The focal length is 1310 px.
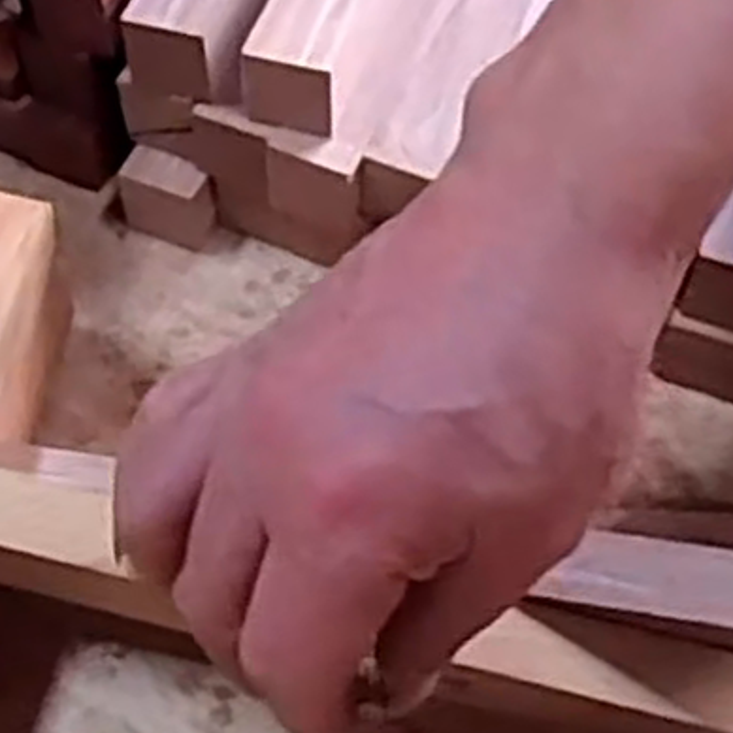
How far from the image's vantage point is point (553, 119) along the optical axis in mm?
275

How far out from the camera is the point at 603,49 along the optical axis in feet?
0.900

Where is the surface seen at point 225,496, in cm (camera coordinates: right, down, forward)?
(-3.1, 2.7, 28.6)

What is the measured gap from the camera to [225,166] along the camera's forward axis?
1.434 feet

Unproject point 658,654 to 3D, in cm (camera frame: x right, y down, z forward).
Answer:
(7.2, 7.0, 34.8)

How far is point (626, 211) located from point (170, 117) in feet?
0.690

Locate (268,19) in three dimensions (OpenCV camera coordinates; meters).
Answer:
(-0.030, -0.109, 0.401)

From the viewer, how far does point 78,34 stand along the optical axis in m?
0.431

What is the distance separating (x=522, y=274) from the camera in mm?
267

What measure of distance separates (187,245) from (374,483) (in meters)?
0.227

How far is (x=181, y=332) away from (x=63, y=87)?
0.321 feet

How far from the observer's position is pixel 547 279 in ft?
0.877

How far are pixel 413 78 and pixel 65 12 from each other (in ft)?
0.393

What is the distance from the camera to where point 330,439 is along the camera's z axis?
0.264 m

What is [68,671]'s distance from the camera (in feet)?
1.255

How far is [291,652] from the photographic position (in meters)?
0.273
